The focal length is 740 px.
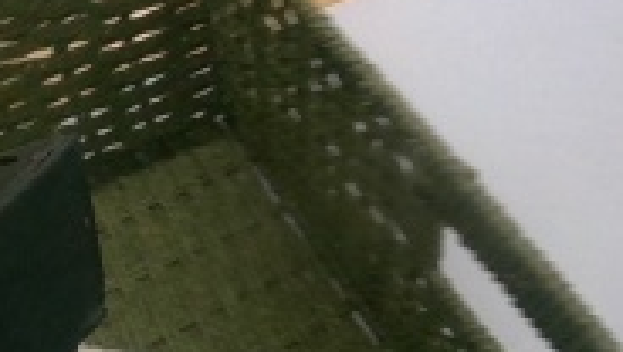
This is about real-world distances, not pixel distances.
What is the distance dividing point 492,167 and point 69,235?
0.871 feet

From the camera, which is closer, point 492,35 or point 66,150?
point 66,150

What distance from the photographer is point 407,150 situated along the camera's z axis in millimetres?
195

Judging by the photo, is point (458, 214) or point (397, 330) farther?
point (397, 330)

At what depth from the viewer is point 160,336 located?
0.903ft

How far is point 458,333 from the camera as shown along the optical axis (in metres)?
0.216

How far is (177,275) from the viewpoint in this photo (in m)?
0.292

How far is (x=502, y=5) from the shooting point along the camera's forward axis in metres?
0.405

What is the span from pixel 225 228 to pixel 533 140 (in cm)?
15.0

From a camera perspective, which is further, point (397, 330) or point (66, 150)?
point (397, 330)

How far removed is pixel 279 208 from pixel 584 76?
0.173 meters

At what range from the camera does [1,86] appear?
28.0 cm

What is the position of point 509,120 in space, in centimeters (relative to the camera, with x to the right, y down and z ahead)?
(9.4, -2.6, 35.3)

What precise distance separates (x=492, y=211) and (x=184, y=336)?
147 mm

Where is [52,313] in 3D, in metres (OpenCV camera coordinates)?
(-0.032, 0.017, 0.090)

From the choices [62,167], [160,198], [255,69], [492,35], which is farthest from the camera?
[492,35]

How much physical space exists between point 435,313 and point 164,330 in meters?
0.109

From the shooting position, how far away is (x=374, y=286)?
26.0 cm

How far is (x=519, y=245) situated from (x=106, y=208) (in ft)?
0.646

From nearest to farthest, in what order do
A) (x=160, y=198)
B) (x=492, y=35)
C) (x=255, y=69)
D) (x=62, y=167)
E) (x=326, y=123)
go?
(x=62, y=167), (x=326, y=123), (x=255, y=69), (x=160, y=198), (x=492, y=35)

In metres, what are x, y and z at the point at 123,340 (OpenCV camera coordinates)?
(-0.071, 0.062, 0.274)

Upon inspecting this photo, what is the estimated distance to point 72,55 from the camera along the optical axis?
0.286 metres

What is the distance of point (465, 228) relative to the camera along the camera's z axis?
0.183m
